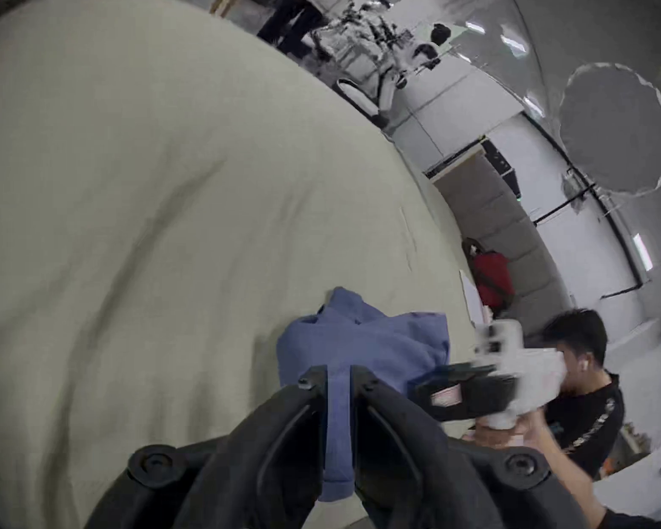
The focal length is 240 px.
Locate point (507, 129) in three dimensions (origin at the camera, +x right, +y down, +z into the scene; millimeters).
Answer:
(5516, -4252, 5466)

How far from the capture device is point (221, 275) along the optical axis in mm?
174

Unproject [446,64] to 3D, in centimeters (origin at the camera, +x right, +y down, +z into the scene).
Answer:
(173.5, -306.0, 258.0)

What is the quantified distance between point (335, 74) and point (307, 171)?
14.639 ft

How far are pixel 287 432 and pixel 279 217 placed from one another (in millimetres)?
218

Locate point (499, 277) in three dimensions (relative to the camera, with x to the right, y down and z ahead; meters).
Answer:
(0.649, 0.051, 0.782)

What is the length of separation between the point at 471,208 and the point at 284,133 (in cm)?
105.6

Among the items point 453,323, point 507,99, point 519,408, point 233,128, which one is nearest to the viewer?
point 519,408

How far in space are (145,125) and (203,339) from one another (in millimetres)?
213

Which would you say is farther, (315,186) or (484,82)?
(484,82)

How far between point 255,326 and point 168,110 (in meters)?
0.253

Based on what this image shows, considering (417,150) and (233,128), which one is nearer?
(233,128)

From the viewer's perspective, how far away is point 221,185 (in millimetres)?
212

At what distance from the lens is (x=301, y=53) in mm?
2553

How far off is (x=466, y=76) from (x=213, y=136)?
12.342ft

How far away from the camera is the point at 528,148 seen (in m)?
4.956

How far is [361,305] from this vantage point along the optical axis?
26.2cm

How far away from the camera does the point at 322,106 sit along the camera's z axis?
0.569m

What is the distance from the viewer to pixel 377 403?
2.85 inches

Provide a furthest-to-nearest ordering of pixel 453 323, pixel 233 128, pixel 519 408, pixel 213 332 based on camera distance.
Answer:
pixel 453 323
pixel 233 128
pixel 519 408
pixel 213 332

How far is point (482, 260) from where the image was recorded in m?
0.866

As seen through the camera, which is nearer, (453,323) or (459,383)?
(459,383)

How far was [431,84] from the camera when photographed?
2.734 metres
